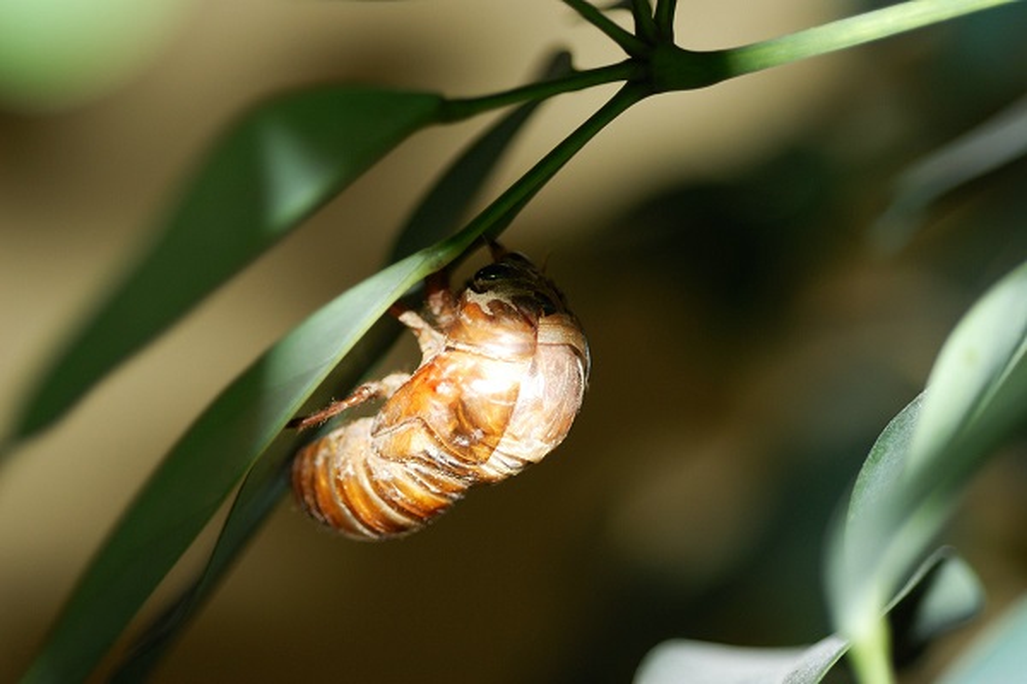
- I'd like the distance from the camera to the green stem near (541, 89).
- approximately 14.1 cm
- Please tell me how long the translucent shell near (454, 406) is.
- approximately 3.1 cm
